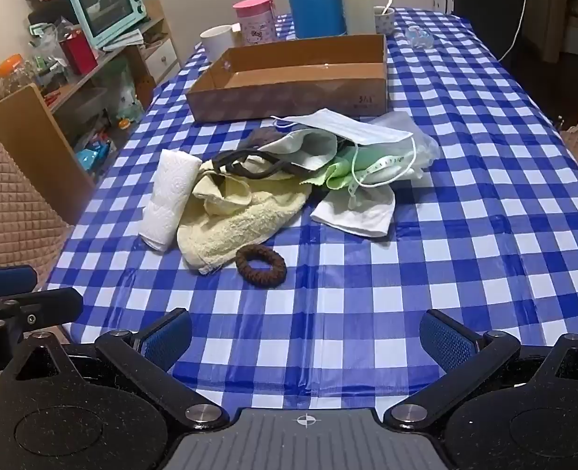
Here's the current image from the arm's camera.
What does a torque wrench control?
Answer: How tightly a bolt is turned
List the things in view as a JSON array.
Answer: ["checked tablecloth", "cardboard box", "rolled white towel", "yellow cloth", "face mask", "brown ring", "pile of cloths", "plastic bag", "mug", "pink-lidded container", "gripper"]
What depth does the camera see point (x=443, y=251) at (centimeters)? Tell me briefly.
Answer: Around 34.1 cm.
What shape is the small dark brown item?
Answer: It is a ring with a hole in the middle.
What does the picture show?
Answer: A two-fingered gripper faces a table with a blue and white checked cloth, holding a pile of cloths, a face mask, a brown ring and an open cardboard box.
